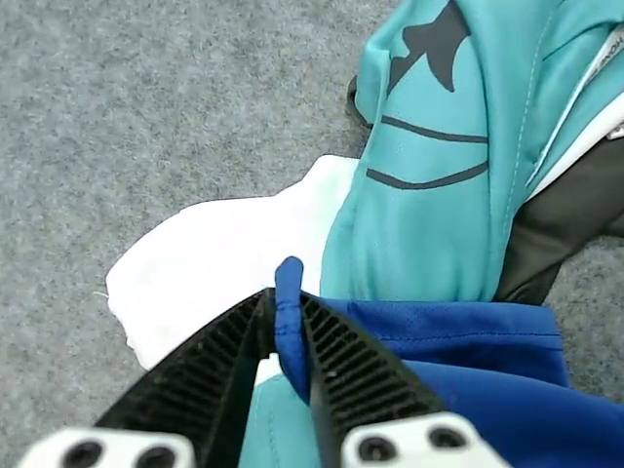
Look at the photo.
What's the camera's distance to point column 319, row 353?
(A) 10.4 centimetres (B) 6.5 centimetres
(A) 10.4 centimetres
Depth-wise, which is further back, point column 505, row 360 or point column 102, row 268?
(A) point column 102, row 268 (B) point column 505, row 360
(A) point column 102, row 268
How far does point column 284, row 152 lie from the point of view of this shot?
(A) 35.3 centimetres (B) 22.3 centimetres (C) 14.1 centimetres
(B) 22.3 centimetres
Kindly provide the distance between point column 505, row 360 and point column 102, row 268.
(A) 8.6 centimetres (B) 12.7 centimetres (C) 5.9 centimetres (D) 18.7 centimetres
(D) 18.7 centimetres
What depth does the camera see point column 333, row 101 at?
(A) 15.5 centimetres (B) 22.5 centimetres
(B) 22.5 centimetres
